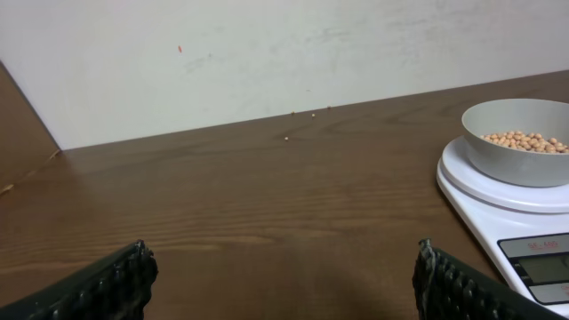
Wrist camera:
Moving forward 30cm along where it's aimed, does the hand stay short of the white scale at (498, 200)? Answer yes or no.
No.
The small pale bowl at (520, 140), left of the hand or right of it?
Right.
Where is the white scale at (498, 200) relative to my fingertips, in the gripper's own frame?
20.2cm right; 8.2cm down; 15.7cm forward.
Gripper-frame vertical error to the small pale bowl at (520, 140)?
4.9cm down.
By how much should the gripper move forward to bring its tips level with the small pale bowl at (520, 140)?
22.7cm.
